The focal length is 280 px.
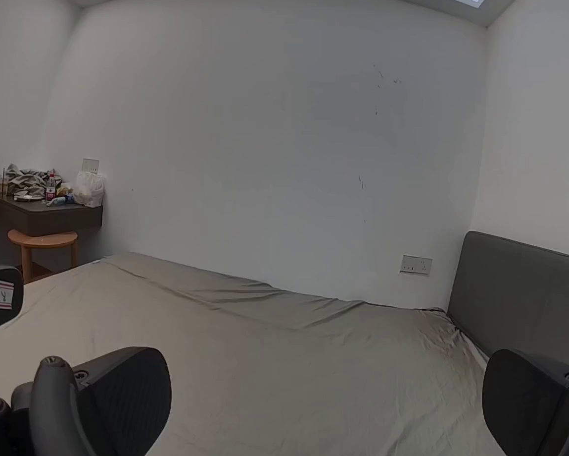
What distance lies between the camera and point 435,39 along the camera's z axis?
1.26 meters

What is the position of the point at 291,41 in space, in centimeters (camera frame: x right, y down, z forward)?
(0.8, -106.6, 138.9)

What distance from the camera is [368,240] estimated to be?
1447 mm

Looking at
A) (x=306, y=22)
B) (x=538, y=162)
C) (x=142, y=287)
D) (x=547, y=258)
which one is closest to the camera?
(x=547, y=258)

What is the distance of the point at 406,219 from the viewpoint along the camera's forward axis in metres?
1.41

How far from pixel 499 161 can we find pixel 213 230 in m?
1.60

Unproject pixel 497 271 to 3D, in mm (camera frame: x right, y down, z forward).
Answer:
(901, 198, 955)

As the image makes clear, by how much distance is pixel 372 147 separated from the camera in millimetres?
1393

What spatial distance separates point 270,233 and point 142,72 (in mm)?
1361

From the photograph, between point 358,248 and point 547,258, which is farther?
point 358,248

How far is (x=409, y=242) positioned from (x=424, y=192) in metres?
0.29

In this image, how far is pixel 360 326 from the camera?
1.17 meters

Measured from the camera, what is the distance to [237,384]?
2.314 ft

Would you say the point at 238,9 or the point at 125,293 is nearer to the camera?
the point at 125,293

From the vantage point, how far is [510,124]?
1021mm

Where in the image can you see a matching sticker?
(5, 293)

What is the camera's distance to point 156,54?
151.7 cm

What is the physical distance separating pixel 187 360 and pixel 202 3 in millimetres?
1994
